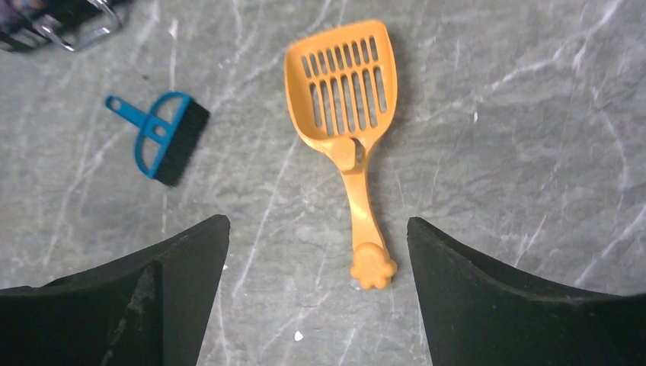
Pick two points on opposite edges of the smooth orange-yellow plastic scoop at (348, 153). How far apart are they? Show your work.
Physical span ≈ 24.0 cm
Endpoints: (335, 28), (363, 287)
Span in the image = √((363 - 335)² + (287 - 28)²) = 261 px
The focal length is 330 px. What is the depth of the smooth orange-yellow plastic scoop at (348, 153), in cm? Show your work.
Distance from the camera = focal length × physical span / span in the image = 330 × 24.0 / 261 = 30.3 cm
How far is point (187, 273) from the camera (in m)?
0.108
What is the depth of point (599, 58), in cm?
26.8
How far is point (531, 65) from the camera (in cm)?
28.2
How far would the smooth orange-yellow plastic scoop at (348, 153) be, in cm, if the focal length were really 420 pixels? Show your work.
Distance from the camera = focal length × physical span / span in the image = 420 × 24.0 / 261 = 38.6 cm
